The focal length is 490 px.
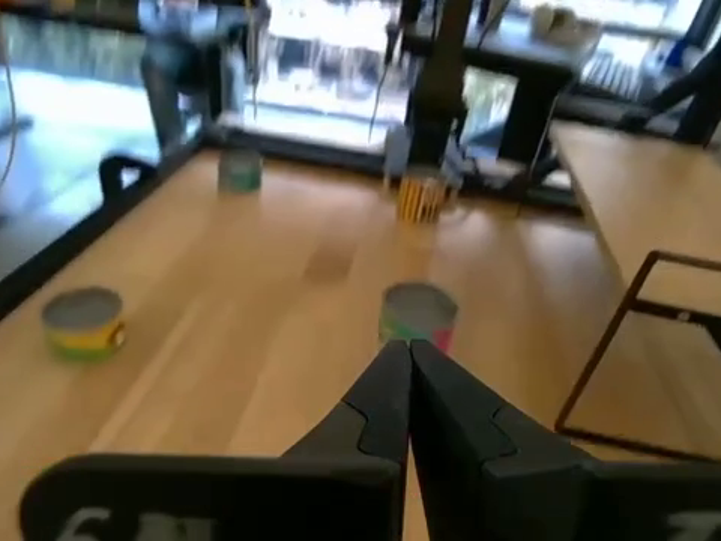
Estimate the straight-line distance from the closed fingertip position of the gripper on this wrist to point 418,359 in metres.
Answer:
0.017

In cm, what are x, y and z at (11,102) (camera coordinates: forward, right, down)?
(305.1, -221.2, -106.0)

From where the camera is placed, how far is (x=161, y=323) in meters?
0.455

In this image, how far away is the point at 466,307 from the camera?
0.540 m

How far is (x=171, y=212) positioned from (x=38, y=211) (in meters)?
1.947

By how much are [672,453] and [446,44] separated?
1.871 ft

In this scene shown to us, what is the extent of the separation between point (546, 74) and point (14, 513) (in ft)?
3.744

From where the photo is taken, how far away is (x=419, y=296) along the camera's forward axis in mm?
410

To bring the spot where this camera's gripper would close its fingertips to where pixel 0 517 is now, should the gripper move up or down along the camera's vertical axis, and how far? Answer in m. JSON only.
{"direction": "down", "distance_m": 0.133}

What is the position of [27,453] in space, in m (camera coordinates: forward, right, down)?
(0.333, -0.232, 0.127)

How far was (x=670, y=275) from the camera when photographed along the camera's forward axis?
0.349 metres

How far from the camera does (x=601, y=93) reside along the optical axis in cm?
109.6

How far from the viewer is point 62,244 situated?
1.688 feet

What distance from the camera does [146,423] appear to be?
1.201ft

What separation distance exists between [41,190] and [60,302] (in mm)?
2309

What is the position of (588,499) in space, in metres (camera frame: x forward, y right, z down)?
(0.037, 0.017, 0.017)

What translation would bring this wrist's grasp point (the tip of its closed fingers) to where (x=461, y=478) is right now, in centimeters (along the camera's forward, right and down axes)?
(-4.4, 0.4, 0.8)

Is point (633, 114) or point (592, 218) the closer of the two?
point (592, 218)

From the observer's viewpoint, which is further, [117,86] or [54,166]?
[117,86]

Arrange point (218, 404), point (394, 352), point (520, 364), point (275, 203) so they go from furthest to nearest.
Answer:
point (275, 203) → point (520, 364) → point (218, 404) → point (394, 352)

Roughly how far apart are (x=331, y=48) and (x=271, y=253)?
285.5 centimetres

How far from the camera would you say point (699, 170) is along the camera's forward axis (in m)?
0.570

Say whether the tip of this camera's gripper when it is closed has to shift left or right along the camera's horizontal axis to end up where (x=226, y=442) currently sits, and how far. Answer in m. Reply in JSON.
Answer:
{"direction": "left", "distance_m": 0.111}

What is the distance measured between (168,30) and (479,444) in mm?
2140

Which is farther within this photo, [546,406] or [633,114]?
[633,114]

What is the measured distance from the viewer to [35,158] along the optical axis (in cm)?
256.1

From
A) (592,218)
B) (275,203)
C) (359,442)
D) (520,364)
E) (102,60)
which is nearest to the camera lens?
(359,442)
